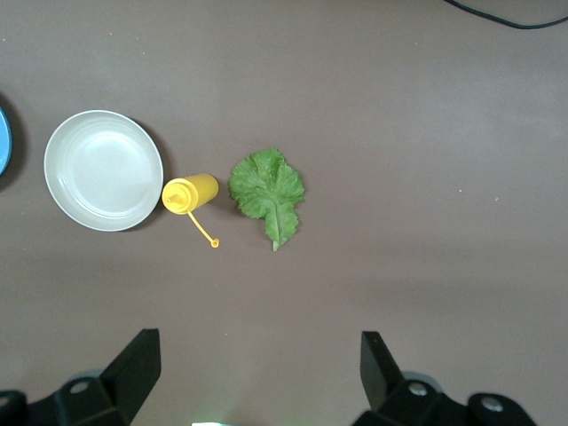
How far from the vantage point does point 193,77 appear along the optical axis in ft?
1.817

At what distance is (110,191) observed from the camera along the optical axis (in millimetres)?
585

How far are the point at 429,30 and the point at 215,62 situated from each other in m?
0.341

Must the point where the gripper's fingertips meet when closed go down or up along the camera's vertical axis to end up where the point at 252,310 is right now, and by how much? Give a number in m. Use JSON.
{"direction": "down", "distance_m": 0.114}

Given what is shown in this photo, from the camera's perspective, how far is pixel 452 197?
58.1 centimetres

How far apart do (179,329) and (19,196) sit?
36.7cm

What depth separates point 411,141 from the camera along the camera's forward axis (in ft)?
1.854

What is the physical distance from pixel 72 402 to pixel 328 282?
1.759ft

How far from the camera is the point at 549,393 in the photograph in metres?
0.644

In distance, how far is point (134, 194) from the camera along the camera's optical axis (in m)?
0.584

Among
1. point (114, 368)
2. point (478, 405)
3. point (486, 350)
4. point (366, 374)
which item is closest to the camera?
point (478, 405)

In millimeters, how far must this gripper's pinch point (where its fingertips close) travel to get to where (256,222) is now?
437

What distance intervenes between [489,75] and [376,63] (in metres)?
0.182

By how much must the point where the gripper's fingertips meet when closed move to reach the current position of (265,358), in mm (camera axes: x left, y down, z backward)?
(28, 211, -478)

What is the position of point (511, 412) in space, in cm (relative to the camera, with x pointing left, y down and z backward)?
(-6.1, 5.4, -9.2)

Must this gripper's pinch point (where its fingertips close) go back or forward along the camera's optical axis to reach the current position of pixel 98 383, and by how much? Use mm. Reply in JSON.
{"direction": "back", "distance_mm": 53}

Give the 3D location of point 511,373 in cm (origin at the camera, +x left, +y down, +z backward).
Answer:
(-42.2, 29.8, -63.8)

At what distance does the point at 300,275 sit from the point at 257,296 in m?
0.087

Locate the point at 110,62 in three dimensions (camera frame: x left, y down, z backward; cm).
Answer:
(28.5, -24.6, -55.2)

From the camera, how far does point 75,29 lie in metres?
0.544

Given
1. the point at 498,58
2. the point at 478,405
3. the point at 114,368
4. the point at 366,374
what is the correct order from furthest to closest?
the point at 498,58 → the point at 366,374 → the point at 114,368 → the point at 478,405

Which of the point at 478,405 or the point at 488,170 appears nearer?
the point at 478,405

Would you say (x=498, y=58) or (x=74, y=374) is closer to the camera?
(x=498, y=58)

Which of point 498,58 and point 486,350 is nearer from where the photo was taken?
point 498,58

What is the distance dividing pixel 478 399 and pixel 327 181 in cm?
49.5

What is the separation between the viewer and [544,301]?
611mm

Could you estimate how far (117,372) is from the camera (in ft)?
0.377
